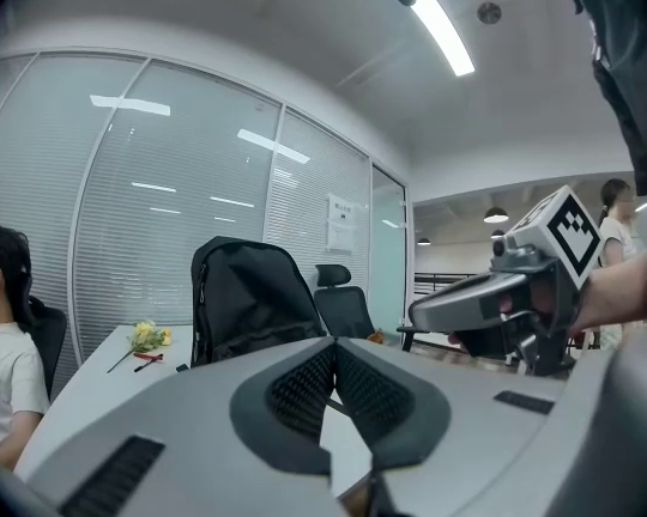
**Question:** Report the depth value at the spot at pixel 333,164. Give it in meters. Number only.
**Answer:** 1.52

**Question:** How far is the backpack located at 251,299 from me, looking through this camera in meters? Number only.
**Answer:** 0.37

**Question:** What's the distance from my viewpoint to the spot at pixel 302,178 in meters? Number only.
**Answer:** 1.31

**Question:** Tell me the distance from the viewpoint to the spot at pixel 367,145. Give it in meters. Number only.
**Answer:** 1.84

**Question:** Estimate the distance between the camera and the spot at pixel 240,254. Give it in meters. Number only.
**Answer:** 0.38

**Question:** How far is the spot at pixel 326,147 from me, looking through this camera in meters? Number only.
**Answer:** 1.47

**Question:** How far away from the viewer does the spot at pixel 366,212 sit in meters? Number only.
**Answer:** 1.79

